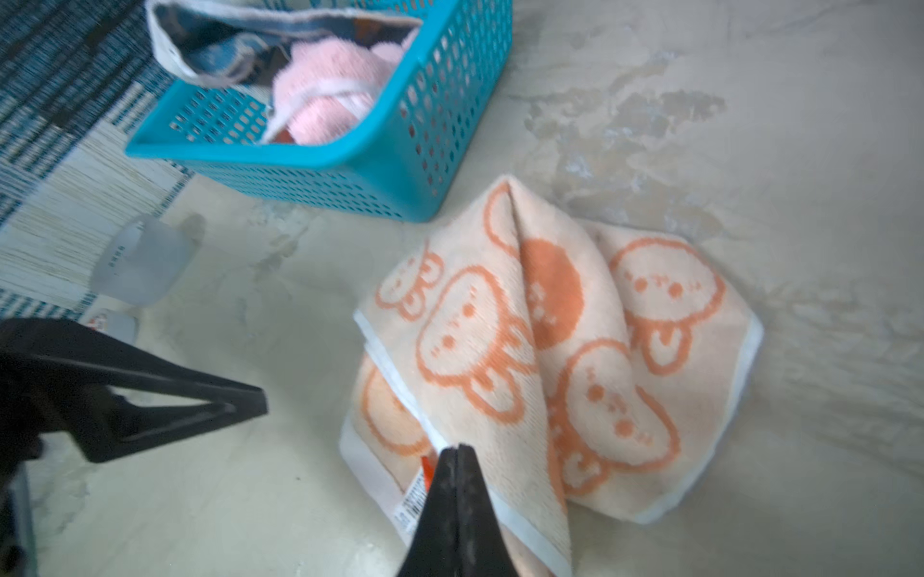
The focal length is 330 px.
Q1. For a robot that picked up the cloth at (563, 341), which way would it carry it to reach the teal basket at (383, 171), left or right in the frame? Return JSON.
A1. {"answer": "left"}

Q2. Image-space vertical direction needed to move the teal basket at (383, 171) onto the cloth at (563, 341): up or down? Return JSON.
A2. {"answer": "down"}

